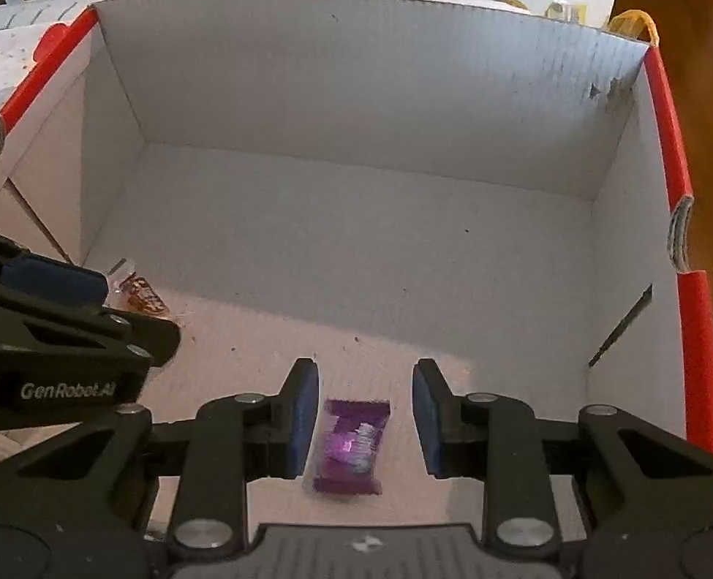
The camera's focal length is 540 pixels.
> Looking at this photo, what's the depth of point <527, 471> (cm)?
7.2
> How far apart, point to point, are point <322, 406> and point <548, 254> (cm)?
13.3
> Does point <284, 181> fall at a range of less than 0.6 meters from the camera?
Yes
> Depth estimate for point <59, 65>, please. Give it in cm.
22.1
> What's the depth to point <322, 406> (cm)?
23.4
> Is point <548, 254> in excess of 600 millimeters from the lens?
No
